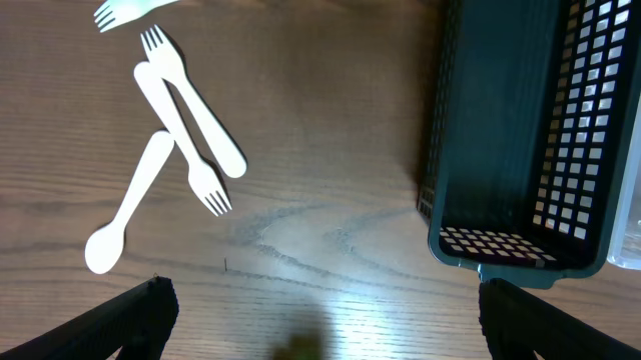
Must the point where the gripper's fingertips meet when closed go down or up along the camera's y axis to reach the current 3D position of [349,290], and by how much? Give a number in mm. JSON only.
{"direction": "down", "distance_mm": 77}

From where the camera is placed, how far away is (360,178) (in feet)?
1.03

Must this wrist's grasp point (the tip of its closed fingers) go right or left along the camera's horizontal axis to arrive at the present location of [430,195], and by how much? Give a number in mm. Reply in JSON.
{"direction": "right", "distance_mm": 87}

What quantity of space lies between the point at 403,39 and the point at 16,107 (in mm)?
373

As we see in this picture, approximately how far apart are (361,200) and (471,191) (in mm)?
106

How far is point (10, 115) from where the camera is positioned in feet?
1.02

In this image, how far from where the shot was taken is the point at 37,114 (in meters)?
0.31

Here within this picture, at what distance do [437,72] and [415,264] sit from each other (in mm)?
186

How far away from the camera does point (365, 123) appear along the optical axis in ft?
1.01

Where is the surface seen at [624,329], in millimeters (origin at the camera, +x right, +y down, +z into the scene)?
(304, 151, 326)

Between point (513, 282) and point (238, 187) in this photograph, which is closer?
point (513, 282)

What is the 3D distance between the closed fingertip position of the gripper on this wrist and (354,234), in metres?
0.23

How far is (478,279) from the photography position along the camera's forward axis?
0.32m

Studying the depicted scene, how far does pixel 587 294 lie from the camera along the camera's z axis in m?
0.32

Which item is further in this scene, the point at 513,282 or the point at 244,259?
the point at 244,259

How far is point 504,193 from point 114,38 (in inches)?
15.66

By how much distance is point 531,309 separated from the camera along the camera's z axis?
0.240 feet

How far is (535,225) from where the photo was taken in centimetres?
29.7

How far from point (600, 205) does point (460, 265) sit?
4.30 inches

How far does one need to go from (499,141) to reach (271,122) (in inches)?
8.52

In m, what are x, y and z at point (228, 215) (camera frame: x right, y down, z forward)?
(-0.093, 0.034, 0.319)

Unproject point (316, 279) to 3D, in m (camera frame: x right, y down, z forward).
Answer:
(-0.006, 0.099, 0.324)

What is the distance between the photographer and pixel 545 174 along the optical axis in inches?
11.51

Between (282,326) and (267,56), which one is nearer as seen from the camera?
(267,56)

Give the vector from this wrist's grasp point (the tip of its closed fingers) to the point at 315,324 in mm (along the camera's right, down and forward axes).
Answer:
(-6, 113, 234)
